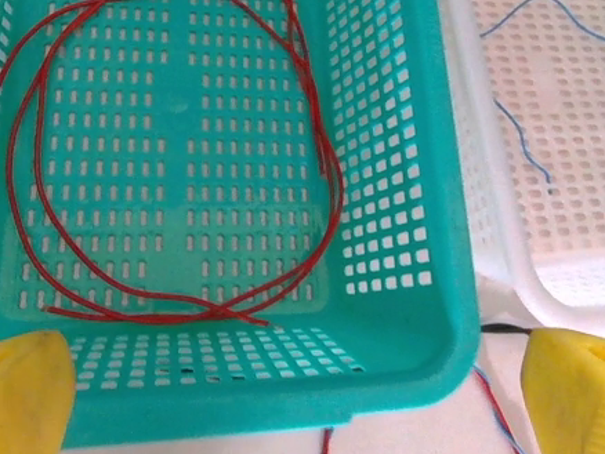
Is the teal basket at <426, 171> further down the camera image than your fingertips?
no
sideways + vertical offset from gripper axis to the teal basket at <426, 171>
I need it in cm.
right: 6.4 cm, down: 4.9 cm
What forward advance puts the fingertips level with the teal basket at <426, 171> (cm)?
around 16.7 cm
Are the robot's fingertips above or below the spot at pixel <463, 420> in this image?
above
